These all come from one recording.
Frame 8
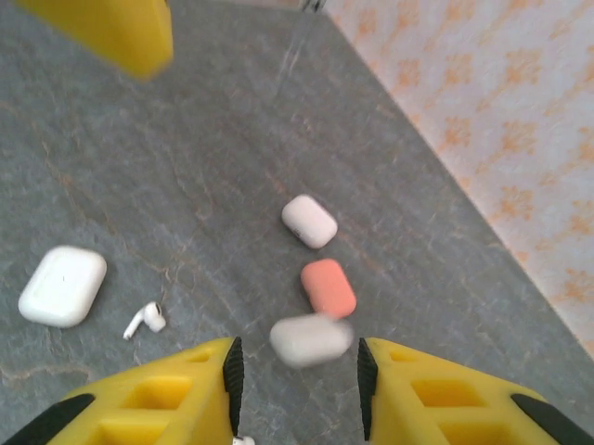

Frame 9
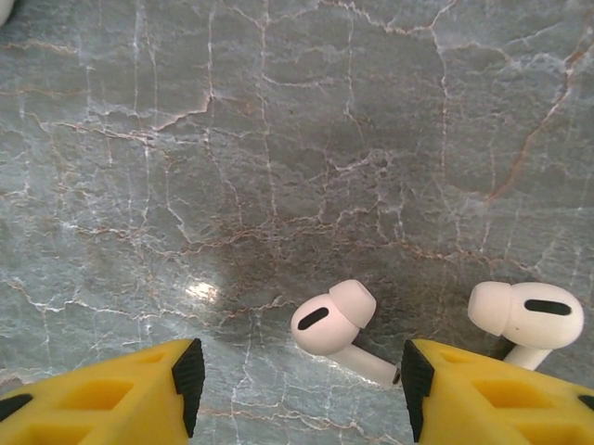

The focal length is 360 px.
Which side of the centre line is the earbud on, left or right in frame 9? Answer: right
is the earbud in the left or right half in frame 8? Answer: left
